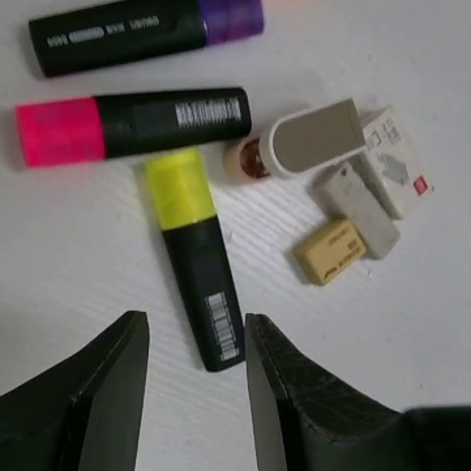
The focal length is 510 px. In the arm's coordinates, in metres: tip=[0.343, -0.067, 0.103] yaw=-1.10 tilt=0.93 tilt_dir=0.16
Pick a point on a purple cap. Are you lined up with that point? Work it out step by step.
Purple cap: at (230, 5)
Going straight down, the gripper lands at: (126, 299)
Error right in the picture: about 0.043 m
Error up in the picture: about 0.132 m
Picture right, in the arm's axes = (cos(yaw), sin(yaw)) = (cos(-1.10), sin(-1.10)) = (0.454, -0.891)
Picture up, in the arm's axes = (-sin(yaw), cos(yaw)) = (0.891, 0.454)
Move = error right * picture right + error up * picture up = 0.043 * (0.454, -0.891) + 0.132 * (0.891, 0.454) = (0.137, 0.022) m
New position = tip + move = (0.343, -0.067) + (0.137, 0.022) = (0.480, -0.045) m
Distance to move = sqrt(0.137^2 + 0.022^2) = 0.139 m
Lined up (within 0.02 m)? 0.139 >= 0.02, so no
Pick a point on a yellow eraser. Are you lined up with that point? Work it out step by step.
Yellow eraser: at (334, 247)
Going straight down, the gripper lands at: (126, 299)
Error right in the picture: about 0.104 m
Error up in the picture: about 0.023 m
Picture right, in the arm's axes = (cos(yaw), sin(yaw)) = (cos(-1.10), sin(-1.10)) = (0.454, -0.891)
Picture up, in the arm's axes = (-sin(yaw), cos(yaw)) = (0.891, 0.454)
Move = error right * picture right + error up * picture up = 0.104 * (0.454, -0.891) + 0.023 * (0.891, 0.454) = (0.068, -0.082) m
New position = tip + move = (0.343, -0.067) + (0.068, -0.082) = (0.411, -0.149) m
Distance to move = sqrt(0.068^2 + (-0.082)^2) = 0.107 m
Lined up (within 0.02 m)? 0.107 >= 0.02, so no
